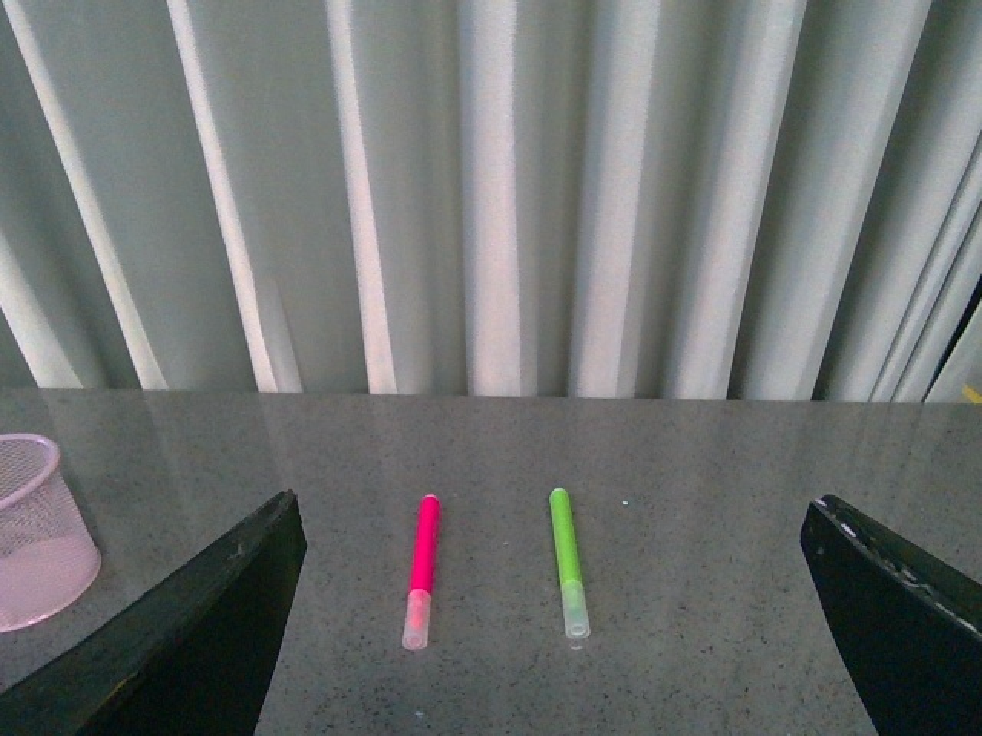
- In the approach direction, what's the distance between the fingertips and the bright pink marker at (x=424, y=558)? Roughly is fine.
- 9in
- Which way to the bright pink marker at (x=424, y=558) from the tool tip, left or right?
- Left
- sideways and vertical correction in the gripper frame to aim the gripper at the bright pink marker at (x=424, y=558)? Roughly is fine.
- Left 2in / down 10in
